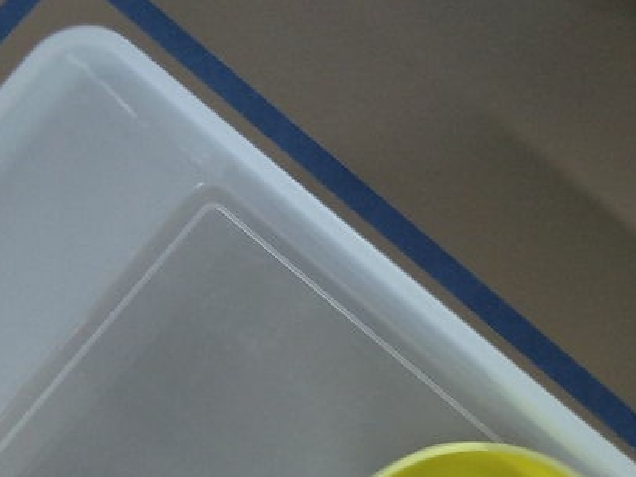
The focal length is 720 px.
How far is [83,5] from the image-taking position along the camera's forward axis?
0.278m

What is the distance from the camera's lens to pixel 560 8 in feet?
0.849

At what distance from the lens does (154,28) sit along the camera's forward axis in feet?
0.894

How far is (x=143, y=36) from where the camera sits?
0.893 feet

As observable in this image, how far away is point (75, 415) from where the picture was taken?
26.0 cm

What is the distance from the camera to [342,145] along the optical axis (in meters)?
0.258

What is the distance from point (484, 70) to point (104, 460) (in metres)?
0.191

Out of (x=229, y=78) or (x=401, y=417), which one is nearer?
(x=401, y=417)

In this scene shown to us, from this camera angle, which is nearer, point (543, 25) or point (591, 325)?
point (591, 325)

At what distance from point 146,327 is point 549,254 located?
143 millimetres

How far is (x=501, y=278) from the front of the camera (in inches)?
9.61

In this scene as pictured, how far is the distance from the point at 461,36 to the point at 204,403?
159mm

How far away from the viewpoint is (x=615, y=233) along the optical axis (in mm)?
241

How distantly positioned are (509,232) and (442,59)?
0.219 feet

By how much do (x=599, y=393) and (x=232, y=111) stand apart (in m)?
0.161

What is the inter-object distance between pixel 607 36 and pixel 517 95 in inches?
1.56

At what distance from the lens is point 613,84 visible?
0.824 ft

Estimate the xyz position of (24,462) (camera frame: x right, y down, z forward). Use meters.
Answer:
(-0.102, 0.078, 0.259)

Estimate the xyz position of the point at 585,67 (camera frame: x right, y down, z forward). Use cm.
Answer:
(9.5, -6.1, 25.4)

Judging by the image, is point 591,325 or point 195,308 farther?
point 195,308

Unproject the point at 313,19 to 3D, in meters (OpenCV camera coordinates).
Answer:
(-0.001, -0.079, 0.268)
